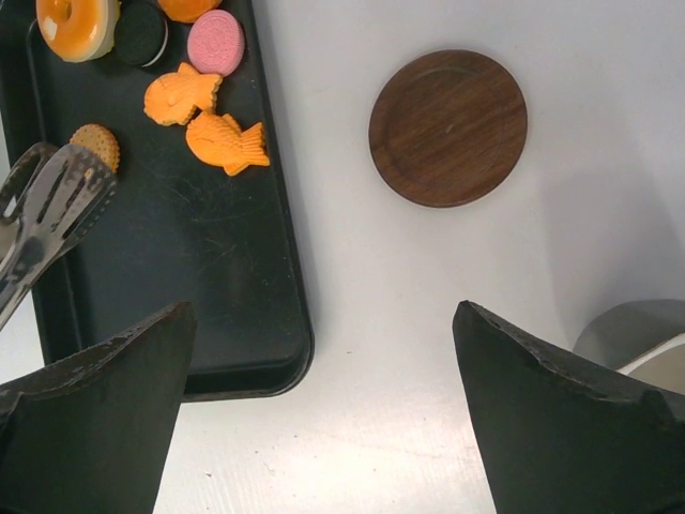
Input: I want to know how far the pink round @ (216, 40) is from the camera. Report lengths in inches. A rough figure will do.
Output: Maybe 12 inches.
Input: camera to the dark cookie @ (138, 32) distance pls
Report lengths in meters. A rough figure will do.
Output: Roughly 0.33 meters.
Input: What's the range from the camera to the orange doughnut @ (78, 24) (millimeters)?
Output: Close to 323 millimeters.
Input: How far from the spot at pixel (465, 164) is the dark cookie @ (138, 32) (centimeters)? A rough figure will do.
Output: The distance is about 25 centimeters.
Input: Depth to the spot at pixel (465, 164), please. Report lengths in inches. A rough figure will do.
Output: The camera is 10 inches from the spot at pixel (465, 164).
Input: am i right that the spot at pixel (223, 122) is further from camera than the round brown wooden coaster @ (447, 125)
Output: Yes.
